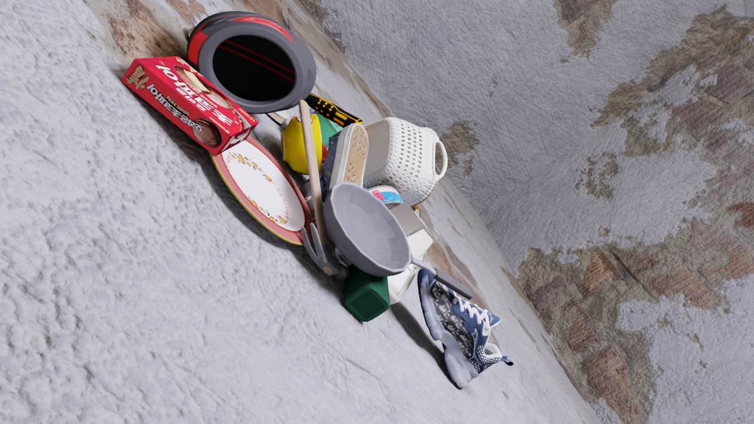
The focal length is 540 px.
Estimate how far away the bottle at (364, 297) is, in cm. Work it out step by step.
Opposite edges: (358, 268), (359, 321)
Real size across the view: about 8.8 cm
Size in pixels = sqrt((359 - 358)^2 + (321 - 268)^2) = 53 px
Depth = focal length * real size / size in pixels = 540 * 8.8 / 53 = 89.7 cm
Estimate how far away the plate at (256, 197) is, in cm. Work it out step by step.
Opposite edges: (226, 150), (302, 244)
Real size across the view: about 18.7 cm
Size in pixels = sqrt((302 - 226)^2 + (244 - 150)^2) = 121 px
Depth = focal length * real size / size in pixels = 540 * 18.7 / 121 = 83.5 cm
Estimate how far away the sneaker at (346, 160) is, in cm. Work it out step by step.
Opposite edges: (361, 124), (328, 189)
Real size across the view: about 13.5 cm
Size in pixels = sqrt((361 - 328)^2 + (189 - 124)^2) = 73 px
Depth = focal length * real size / size in pixels = 540 * 13.5 / 73 = 99.9 cm
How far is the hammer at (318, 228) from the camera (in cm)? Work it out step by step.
Opposite edges: (299, 100), (341, 280)
Real size across the view: about 30.8 cm
Size in pixels = sqrt((341 - 299)^2 + (280 - 100)^2) = 185 px
Depth = focal length * real size / size in pixels = 540 * 30.8 / 185 = 89.9 cm
